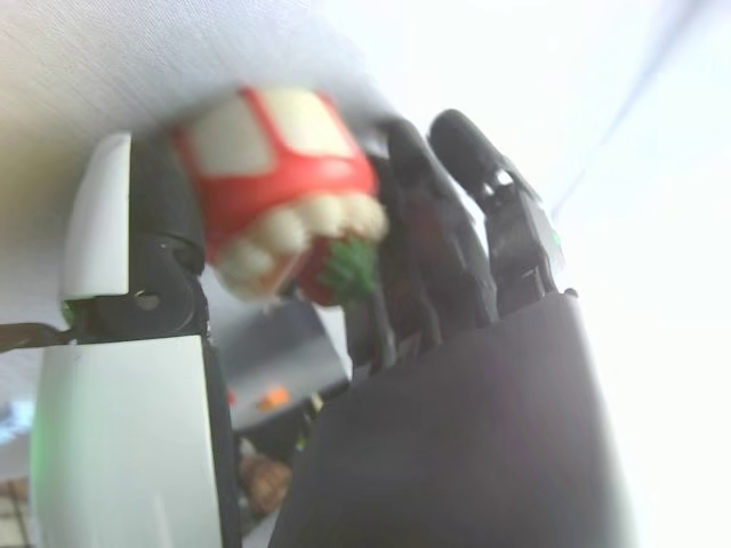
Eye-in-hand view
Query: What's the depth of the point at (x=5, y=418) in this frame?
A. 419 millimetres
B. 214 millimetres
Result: B. 214 millimetres
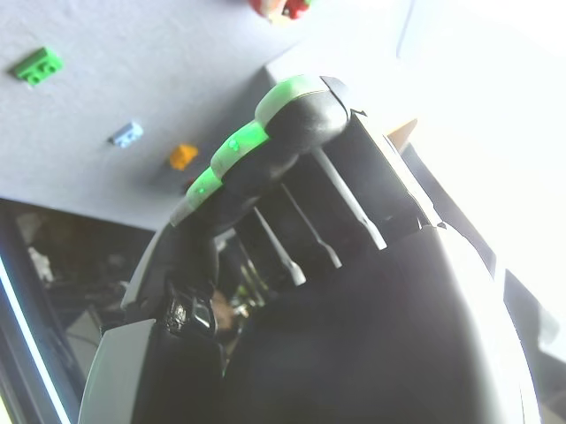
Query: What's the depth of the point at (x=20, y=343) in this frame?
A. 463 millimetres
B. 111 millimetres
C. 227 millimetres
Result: A. 463 millimetres
